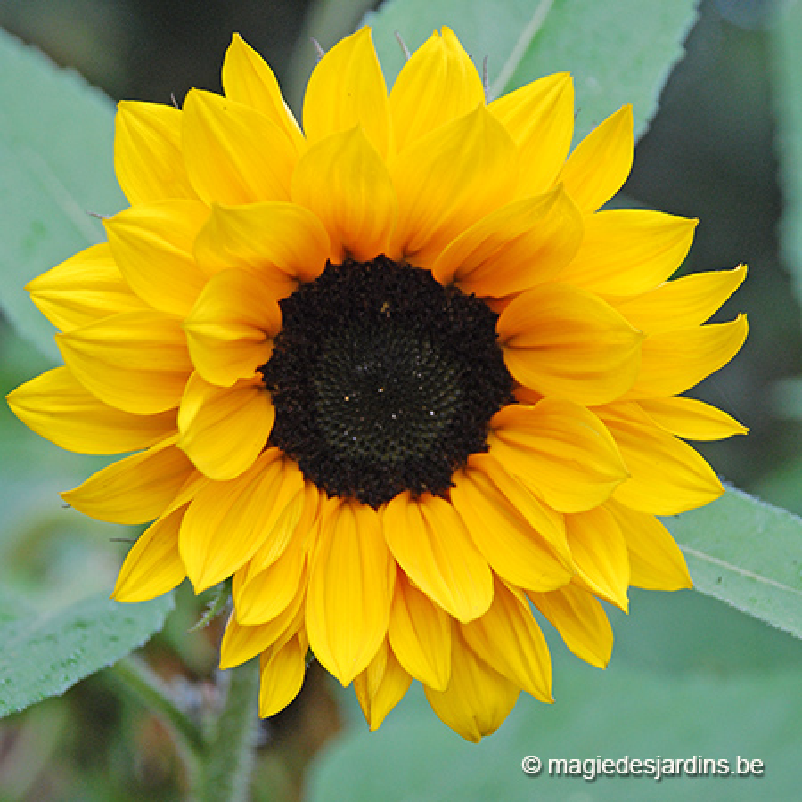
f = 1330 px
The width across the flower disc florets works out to 0.053 metres.
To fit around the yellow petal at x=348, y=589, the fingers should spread 0.017 metres.
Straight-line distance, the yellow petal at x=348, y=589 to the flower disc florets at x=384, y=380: 0.050 metres.
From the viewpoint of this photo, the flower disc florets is 0.297 metres away.
